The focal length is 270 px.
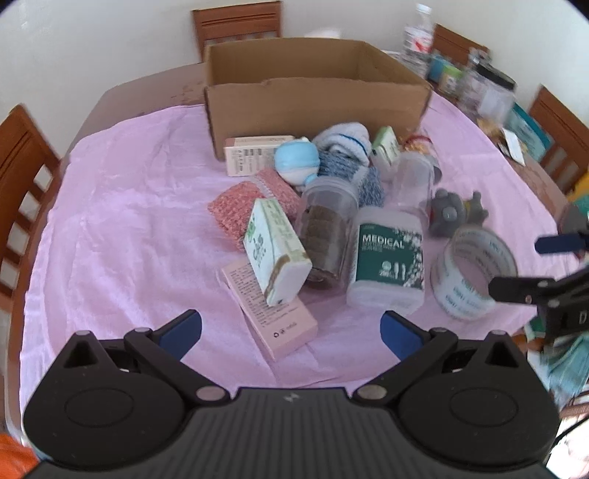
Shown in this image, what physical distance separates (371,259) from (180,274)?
0.17 metres

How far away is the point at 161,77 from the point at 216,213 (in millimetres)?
578

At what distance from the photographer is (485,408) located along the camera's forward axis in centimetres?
4.4

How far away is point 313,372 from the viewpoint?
194 mm

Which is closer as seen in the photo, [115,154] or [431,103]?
[115,154]

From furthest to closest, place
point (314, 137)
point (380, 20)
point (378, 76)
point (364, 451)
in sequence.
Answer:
point (380, 20), point (378, 76), point (314, 137), point (364, 451)

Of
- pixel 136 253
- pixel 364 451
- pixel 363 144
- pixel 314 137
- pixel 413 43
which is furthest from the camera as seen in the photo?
pixel 413 43

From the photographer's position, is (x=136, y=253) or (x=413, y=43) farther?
(x=413, y=43)

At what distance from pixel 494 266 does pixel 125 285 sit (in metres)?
0.37

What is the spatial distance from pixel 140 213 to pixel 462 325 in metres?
0.36

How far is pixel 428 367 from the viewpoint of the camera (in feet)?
0.22

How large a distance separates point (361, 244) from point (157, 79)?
673mm

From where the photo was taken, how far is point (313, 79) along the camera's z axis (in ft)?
0.85

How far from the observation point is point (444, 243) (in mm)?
269

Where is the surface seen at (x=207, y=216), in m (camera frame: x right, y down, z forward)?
(-0.090, -0.033, 0.279)

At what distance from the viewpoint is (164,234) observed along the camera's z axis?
0.26m

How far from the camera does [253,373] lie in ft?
0.63

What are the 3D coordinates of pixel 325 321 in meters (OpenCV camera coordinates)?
(0.028, 0.061, 0.220)

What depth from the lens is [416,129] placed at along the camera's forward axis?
1.159 ft

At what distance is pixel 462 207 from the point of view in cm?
24.9

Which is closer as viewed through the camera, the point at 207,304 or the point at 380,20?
the point at 207,304

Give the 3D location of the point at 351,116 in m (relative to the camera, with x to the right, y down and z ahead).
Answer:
(0.074, -0.164, 0.311)

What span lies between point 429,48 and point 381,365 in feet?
2.14
